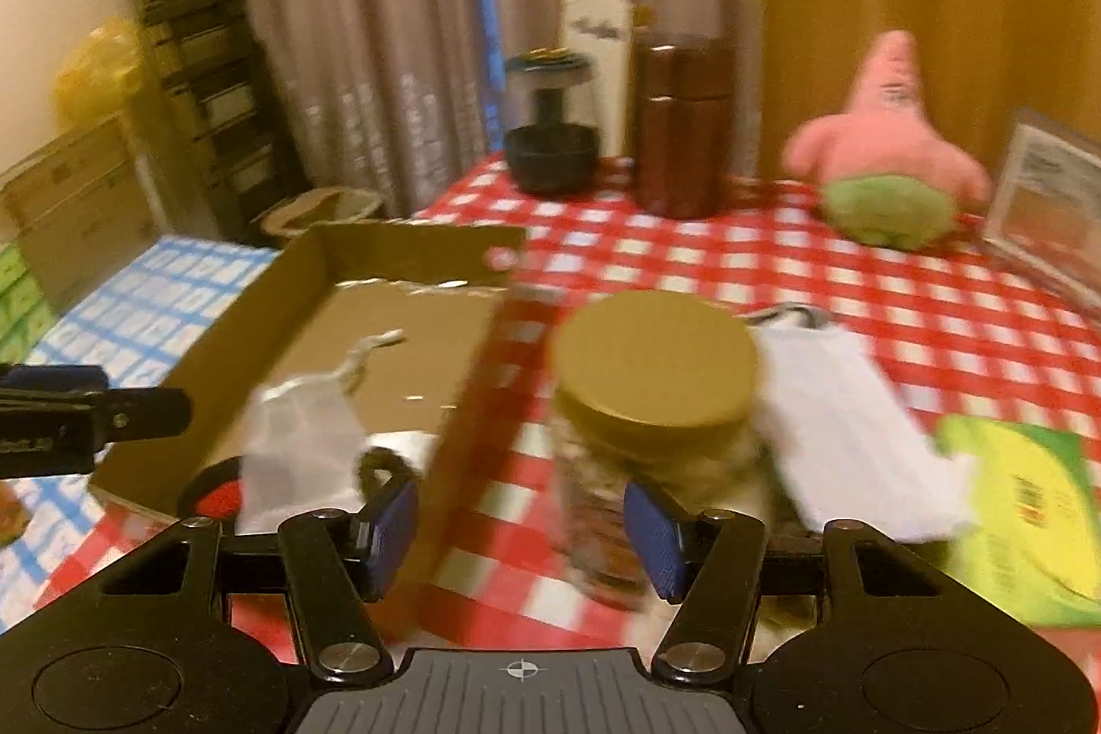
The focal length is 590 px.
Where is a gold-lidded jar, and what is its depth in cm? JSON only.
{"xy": [655, 375], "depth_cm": 23.0}
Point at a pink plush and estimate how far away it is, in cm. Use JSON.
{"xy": [883, 134], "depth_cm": 48.7}
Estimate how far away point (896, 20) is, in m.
0.51
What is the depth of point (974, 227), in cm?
53.7
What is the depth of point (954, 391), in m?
0.37
